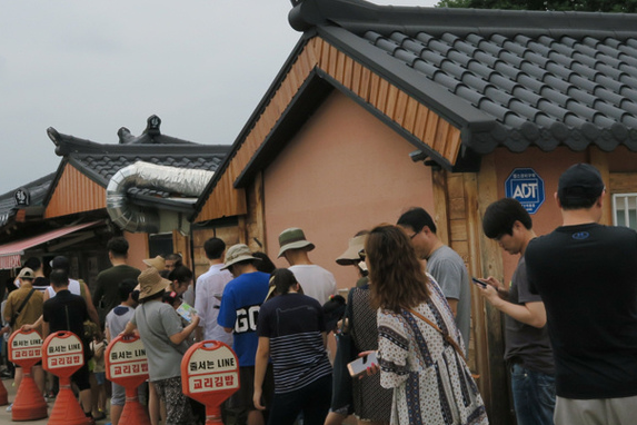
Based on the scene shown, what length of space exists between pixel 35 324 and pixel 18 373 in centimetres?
201

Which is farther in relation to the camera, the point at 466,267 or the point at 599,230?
the point at 466,267

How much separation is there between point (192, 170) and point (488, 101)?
7.75 meters

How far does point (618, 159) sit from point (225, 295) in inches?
129

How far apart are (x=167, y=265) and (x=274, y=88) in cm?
250

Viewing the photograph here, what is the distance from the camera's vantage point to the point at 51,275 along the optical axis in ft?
35.1

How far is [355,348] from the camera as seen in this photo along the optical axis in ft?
19.8

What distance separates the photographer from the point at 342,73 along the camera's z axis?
8129 mm

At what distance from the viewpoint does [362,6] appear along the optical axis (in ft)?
28.5

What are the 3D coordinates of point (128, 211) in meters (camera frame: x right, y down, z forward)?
(-2.85, -0.01, 14.14)

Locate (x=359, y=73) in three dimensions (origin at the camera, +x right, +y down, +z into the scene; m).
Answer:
(0.34, -1.15, 7.81)

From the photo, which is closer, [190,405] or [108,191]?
[190,405]

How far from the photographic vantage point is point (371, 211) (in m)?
8.43

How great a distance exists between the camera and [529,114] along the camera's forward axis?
6.71 meters

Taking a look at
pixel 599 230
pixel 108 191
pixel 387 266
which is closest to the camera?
pixel 599 230

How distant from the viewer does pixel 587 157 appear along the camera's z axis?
7.12 meters

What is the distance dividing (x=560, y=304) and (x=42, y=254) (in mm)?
14578

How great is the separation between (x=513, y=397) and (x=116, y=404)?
15.6ft

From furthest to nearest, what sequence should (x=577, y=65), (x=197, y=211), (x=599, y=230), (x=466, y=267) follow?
(x=197, y=211), (x=577, y=65), (x=466, y=267), (x=599, y=230)

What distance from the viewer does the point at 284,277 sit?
264 inches

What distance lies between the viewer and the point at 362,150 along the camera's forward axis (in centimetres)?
851

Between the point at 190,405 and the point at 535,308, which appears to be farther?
the point at 190,405

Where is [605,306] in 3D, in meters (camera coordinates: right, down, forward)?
(1.22, 0.40, 4.08)
